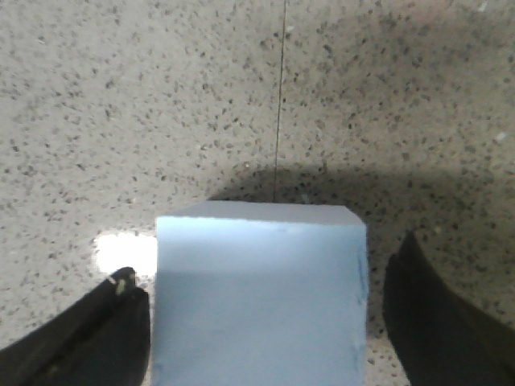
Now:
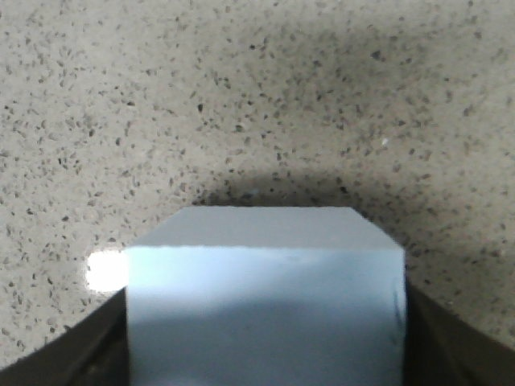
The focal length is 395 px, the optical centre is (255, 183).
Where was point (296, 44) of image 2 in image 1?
out of view
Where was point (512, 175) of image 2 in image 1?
[141, 137]
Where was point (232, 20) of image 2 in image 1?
out of view
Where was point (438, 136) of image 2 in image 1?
[83, 104]
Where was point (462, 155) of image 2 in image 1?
[101, 120]
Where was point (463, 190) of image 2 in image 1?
[103, 149]
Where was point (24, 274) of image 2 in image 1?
out of view
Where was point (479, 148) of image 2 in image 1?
[115, 114]
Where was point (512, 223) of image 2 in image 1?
[140, 175]
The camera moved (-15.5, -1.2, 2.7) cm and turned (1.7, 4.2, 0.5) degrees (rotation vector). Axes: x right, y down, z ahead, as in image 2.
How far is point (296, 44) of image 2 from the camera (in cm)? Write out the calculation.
Same point in image 1: out of view, so can't triangulate
Depth: about 14.6 cm
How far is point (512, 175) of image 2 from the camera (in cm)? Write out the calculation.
Same point in image 1: (141, 137)
Lens distortion: small
Corrected for the turn = (141, 137) rotated by (-1.7, -4.2, -0.5) degrees = (109, 149)
Parallax in x = 109 - 512 = -403 px
Pixels from centre = 109 - 255 = -146 px
Depth = (focal length * move right - pixels from centre * move ahead) / parallax = (395 * (-15.5) - (-146) * 2.7) / (-403) = (-6122.5 - (-394.2)) / (-403) = -5728.3 / (-403) = 14.2 cm
